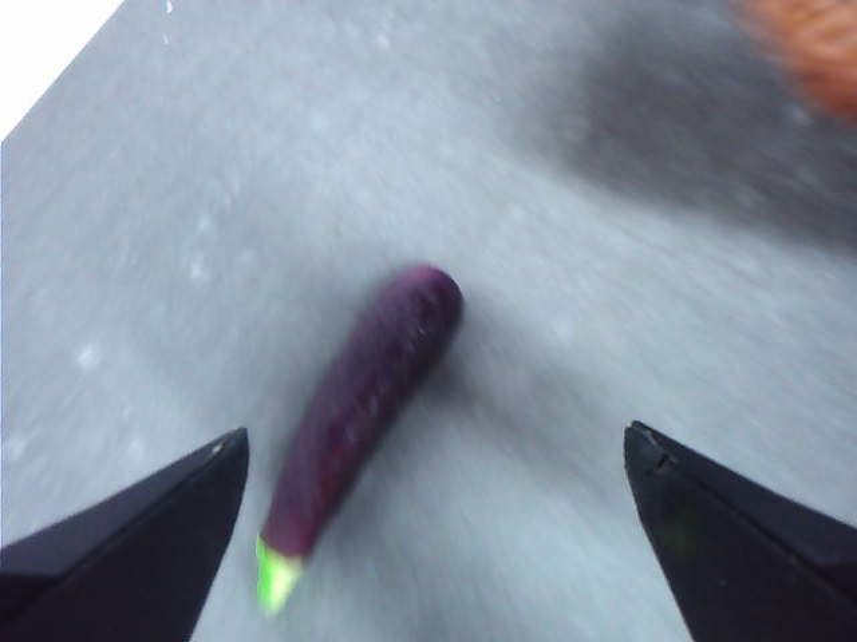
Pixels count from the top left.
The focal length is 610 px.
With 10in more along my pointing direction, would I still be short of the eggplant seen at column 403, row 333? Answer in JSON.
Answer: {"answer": false}
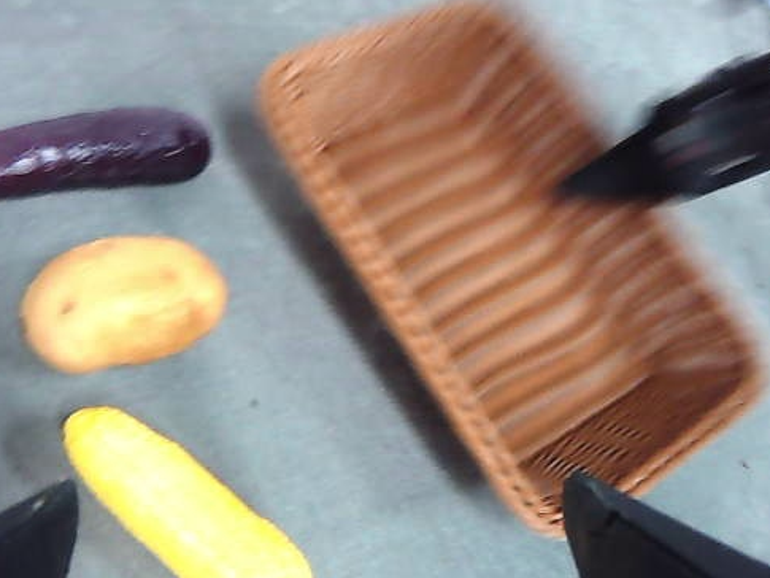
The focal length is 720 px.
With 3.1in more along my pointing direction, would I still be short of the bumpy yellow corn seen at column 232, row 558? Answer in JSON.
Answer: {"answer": true}
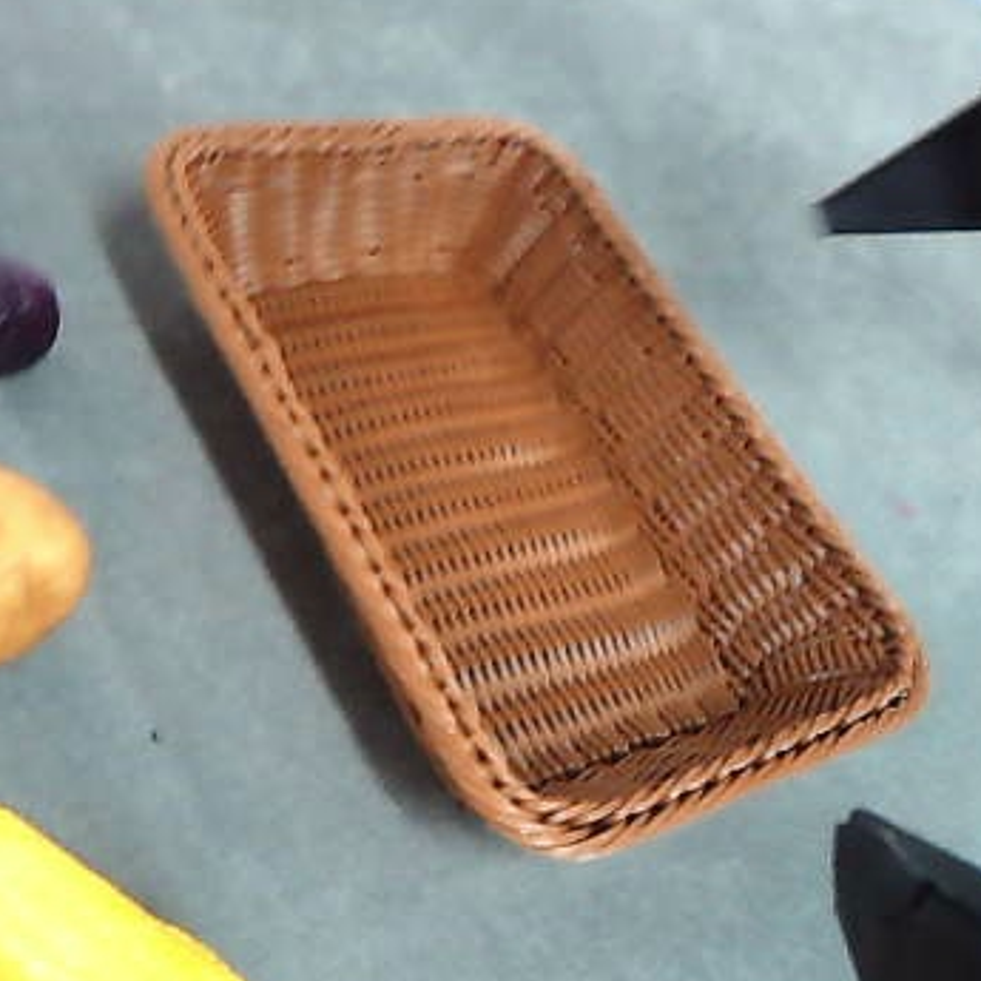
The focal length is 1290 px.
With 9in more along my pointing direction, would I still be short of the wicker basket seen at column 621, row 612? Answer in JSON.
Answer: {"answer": true}
